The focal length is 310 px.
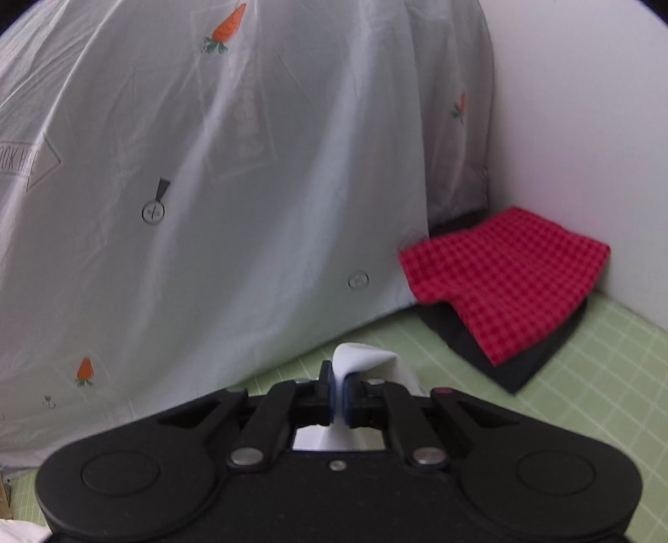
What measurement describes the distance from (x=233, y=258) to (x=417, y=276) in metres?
0.23

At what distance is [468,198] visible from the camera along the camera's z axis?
1.658 ft

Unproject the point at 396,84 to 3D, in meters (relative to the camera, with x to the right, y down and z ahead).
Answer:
(0.067, -0.245, 0.308)

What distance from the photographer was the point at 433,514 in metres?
0.04

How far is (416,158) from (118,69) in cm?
37.8

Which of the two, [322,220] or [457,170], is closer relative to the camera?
[322,220]

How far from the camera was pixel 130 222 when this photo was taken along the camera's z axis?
28.3 cm

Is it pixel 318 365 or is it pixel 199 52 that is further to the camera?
pixel 318 365

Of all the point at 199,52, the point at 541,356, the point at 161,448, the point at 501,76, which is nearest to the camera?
the point at 161,448

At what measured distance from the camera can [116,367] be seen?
1.160 ft

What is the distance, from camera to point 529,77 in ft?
1.02

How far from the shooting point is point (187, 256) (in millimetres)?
327

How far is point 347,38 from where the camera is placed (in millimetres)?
273

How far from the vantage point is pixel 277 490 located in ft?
0.15

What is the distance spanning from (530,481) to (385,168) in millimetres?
366

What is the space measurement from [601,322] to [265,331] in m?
0.48

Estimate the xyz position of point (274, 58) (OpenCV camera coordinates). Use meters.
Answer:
(-0.071, -0.249, 0.260)
